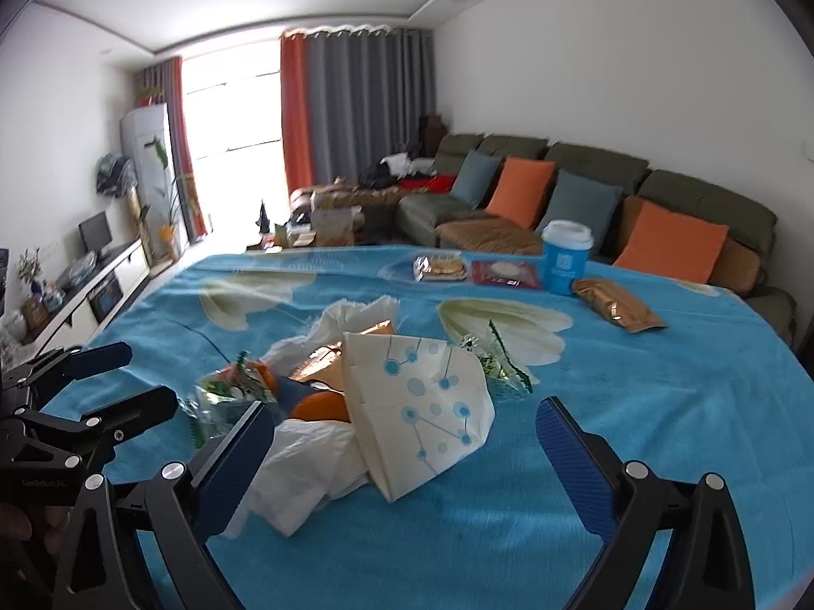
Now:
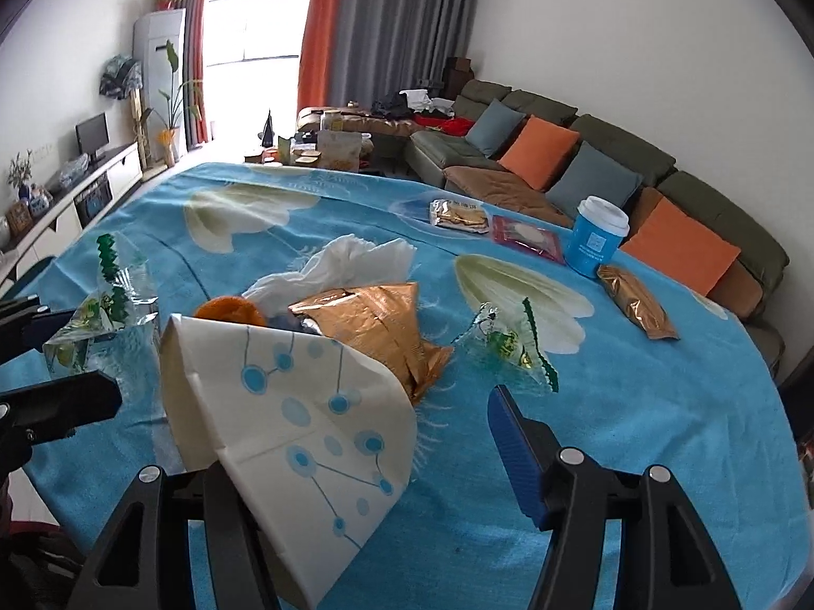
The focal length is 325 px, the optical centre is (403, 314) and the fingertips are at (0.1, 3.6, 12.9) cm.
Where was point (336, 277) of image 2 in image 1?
[336, 335]
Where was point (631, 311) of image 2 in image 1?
[609, 314]
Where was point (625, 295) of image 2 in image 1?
[601, 301]
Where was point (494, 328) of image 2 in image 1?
[474, 354]
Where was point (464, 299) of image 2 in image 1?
[448, 337]
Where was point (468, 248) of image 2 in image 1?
[450, 294]
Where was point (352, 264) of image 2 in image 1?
[348, 323]
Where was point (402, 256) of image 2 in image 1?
[389, 310]
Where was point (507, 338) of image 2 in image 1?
[486, 360]
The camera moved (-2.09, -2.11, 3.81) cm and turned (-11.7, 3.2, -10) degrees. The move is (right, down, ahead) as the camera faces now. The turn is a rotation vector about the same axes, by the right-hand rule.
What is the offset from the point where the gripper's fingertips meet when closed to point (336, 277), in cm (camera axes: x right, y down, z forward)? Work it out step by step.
Match in image 1: (336, 335)
Lens distortion: small
With the camera's turn undone = (336, 335) rotated by (11.7, -3.2, 10) degrees = (319, 255)
Shift in y = 255 - 277 = -22 px
Pixels from centre = 255 - 314 = -59 px
Depth = (focal length · move down - pixels from centre · move ahead) / shift = (325 · (-2.11) - (-59) · 3.81) / (-22) = (-685.75 - (-224.79)) / (-22) = -460.96 / (-22) = 21.0 cm
Right of the camera = (x - centre x) · depth / focal length = (336 - 403) · 21.0 / 325 = -4.3 cm
Down from the camera = (y - centre y) · depth / focal length = (277 - 314) · 21.0 / 325 = -2.4 cm
Offset = (right, down, depth) - fingertips = (-4.3, -2.4, 21.0) - (0.1, 3.6, 12.9) = (-4.4, -6.0, 8.1) cm
Between the fingers? no
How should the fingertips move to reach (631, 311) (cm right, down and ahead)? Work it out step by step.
Match in image 1: (609, 314)
Lens distortion: too large to triangulate
Depth ≈ 25.5 cm
Right of the camera ≈ 21.8 cm
Down from the camera ≈ -0.3 cm
Offset = (right, down, depth) - fingertips = (21.8, -0.3, 25.5) - (0.1, 3.6, 12.9) = (21.7, -3.9, 12.6) cm
Between the fingers? no
